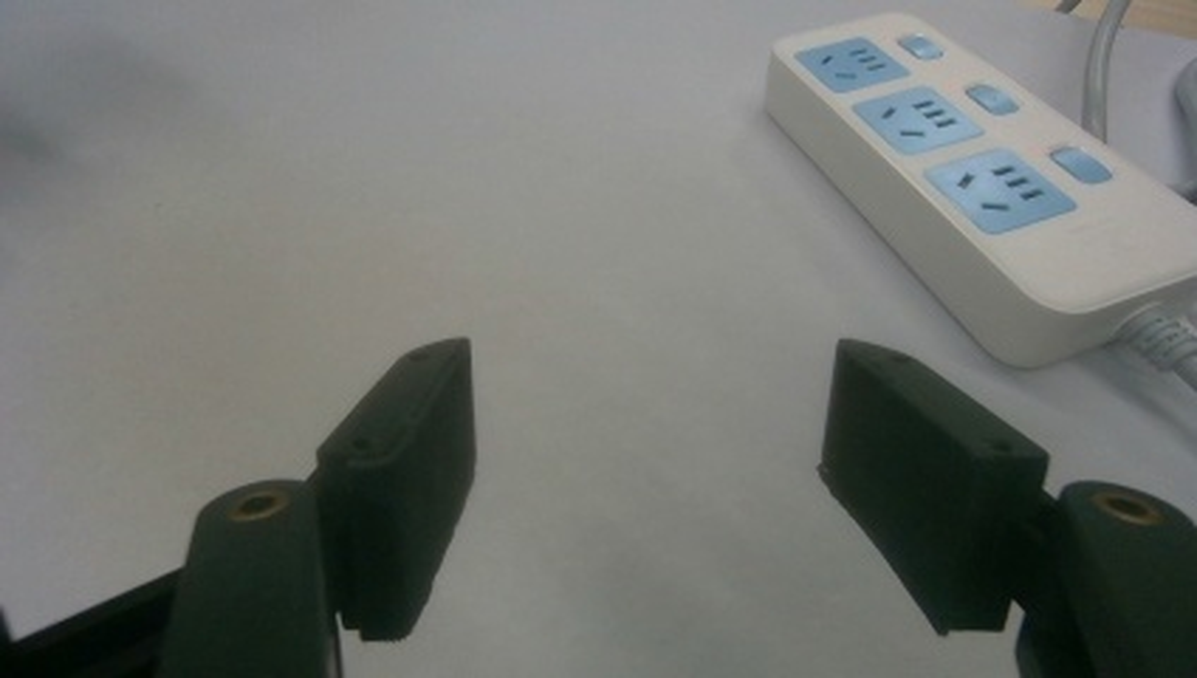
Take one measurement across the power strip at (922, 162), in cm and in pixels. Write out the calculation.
Physical span ≈ 15.8 cm
Opposite edges: (771, 57), (1135, 309)
Apparent span = sqrt((1135 - 771)^2 + (309 - 57)^2) = 443 px
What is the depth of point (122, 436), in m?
0.198
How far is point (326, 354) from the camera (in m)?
0.213
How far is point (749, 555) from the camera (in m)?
0.162
